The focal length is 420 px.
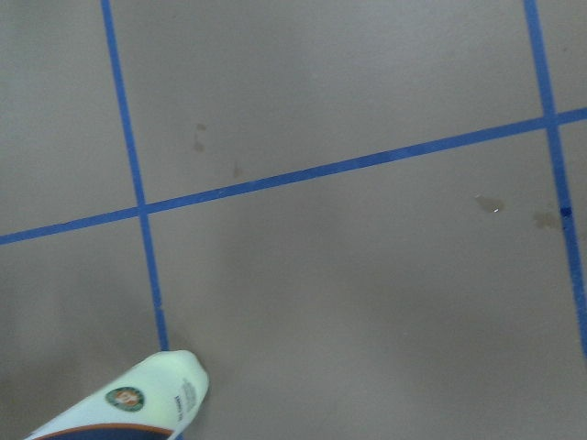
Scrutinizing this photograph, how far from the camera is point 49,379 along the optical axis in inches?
18.87

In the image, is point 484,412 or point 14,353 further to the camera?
point 14,353

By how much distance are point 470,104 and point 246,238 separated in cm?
24.4

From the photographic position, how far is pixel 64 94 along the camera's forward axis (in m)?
0.464

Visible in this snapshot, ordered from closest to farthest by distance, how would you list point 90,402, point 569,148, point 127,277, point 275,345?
1. point 90,402
2. point 569,148
3. point 275,345
4. point 127,277

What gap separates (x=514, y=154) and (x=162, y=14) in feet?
1.214

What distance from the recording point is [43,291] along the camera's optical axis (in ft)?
1.566

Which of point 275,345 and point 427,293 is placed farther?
point 275,345

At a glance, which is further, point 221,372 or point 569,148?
point 221,372

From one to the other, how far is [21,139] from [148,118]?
0.160m

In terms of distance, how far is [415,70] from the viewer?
1.268 ft

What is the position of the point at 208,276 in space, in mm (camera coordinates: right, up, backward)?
(-87, -59, -434)

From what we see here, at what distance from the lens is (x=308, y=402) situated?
0.416m

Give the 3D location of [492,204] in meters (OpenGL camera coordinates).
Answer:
(0.176, 0.012, -0.376)

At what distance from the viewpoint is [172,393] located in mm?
344

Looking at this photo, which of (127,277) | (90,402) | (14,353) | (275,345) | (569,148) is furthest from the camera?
(14,353)

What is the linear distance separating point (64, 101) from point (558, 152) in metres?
0.495

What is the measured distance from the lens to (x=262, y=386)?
425mm

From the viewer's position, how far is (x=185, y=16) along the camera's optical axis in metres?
0.432

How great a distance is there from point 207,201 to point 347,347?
20.0cm

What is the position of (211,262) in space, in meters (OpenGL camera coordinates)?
(-0.084, -0.045, -0.433)

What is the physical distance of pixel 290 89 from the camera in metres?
0.411

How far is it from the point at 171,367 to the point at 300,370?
0.406ft
